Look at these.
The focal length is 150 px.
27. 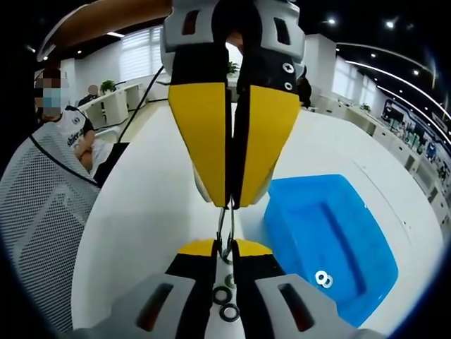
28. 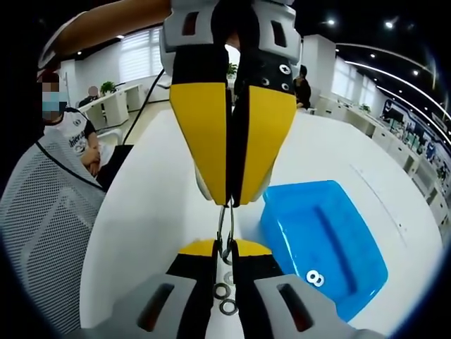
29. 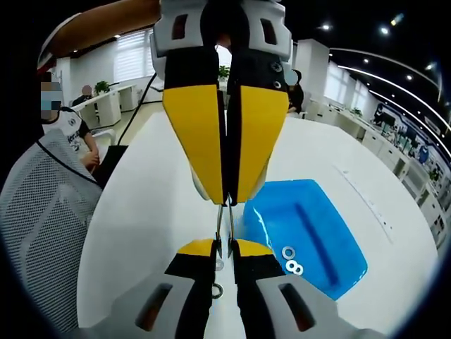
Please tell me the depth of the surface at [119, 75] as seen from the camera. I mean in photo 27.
280.1 cm
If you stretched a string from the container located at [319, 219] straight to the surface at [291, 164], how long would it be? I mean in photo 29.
17.9 cm
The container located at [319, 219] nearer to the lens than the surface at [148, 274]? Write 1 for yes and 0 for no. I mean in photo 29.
0
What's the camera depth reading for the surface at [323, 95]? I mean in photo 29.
337.7 cm
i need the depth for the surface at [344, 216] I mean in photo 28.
14.6 cm
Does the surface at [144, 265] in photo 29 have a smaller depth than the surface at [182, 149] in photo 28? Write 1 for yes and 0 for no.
1
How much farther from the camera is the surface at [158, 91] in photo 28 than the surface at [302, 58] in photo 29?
74.1 cm
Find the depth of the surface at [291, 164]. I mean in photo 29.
33.7 cm
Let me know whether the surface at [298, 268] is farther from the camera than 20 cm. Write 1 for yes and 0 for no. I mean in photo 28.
0
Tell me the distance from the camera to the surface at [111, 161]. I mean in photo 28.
57.4 cm
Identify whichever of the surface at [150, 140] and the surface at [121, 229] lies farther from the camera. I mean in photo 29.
The surface at [150, 140]
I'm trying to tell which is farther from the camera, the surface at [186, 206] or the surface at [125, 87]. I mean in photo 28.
The surface at [125, 87]
